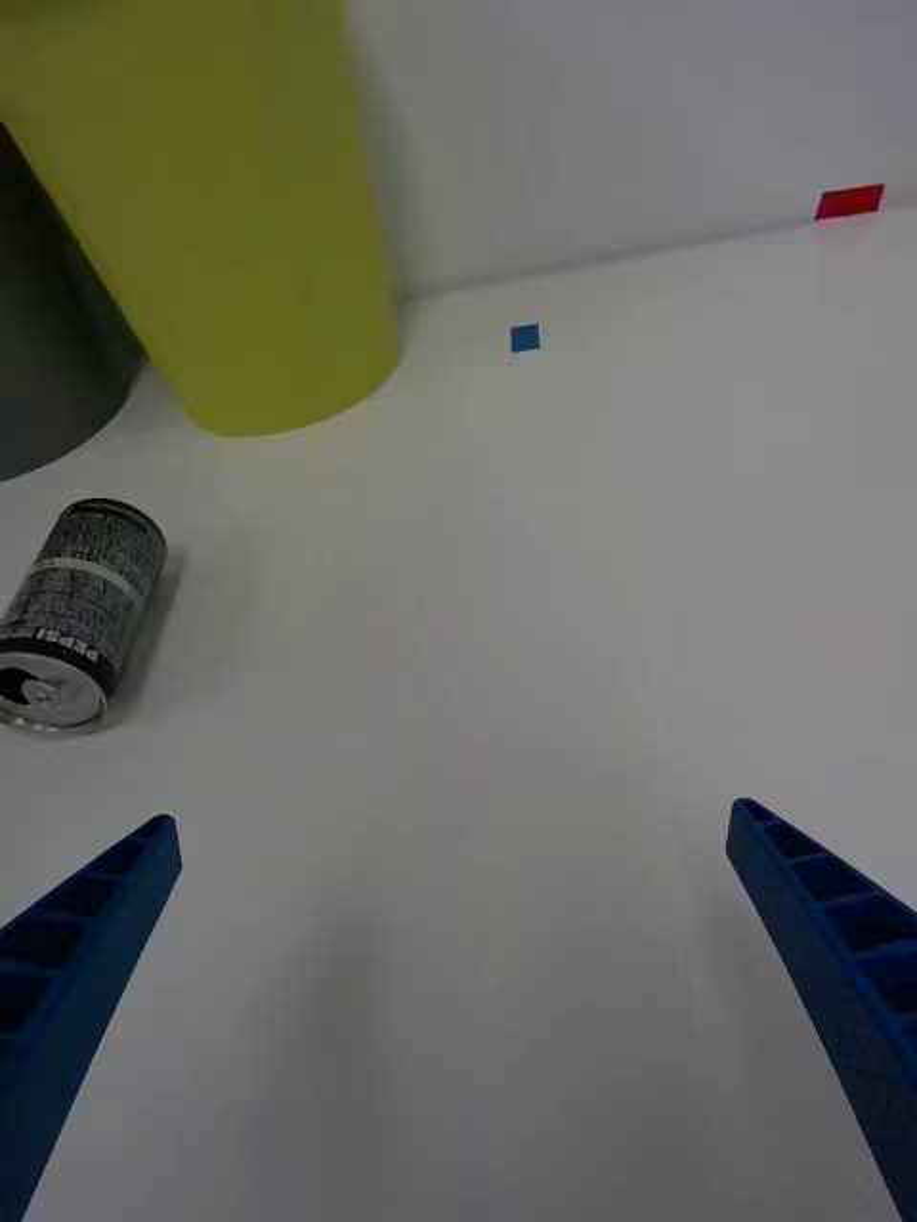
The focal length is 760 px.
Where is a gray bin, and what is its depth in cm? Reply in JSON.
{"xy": [48, 363], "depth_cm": 47.8}
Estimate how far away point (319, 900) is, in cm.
24.5
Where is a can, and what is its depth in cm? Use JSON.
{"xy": [79, 613], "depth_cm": 30.6}
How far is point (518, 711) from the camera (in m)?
0.28
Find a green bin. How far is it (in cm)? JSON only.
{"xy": [211, 210], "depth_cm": 37.0}
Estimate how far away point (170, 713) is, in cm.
31.8
